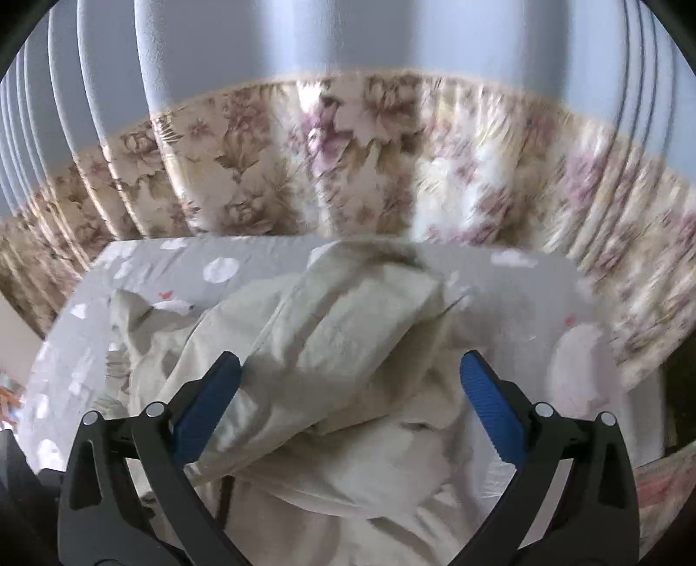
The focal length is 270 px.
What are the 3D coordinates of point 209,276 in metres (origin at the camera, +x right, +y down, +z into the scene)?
(-0.213, -0.003, 0.374)

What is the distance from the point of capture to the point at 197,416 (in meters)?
0.069

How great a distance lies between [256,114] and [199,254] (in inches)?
10.33

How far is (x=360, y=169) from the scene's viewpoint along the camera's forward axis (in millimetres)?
405

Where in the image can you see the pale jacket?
(330, 343)

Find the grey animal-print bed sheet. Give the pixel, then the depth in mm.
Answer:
(144, 265), 407 mm

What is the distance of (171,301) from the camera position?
1.126 ft

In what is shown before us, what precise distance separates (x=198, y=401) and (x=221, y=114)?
1.432ft

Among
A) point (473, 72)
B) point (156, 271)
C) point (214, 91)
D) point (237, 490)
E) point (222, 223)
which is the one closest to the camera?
point (237, 490)

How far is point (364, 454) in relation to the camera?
16.5 cm

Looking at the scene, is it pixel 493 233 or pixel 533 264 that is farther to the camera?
pixel 493 233

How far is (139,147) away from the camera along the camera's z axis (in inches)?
14.82

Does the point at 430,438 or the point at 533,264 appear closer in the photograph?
the point at 430,438

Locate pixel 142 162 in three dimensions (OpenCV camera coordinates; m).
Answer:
(-0.431, -0.243, 0.399)

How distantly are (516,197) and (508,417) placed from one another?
21.15 inches

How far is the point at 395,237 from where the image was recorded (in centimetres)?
56.7

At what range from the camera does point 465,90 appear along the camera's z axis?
28.7cm

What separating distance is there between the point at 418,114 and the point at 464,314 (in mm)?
319

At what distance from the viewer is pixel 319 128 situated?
0.340 meters
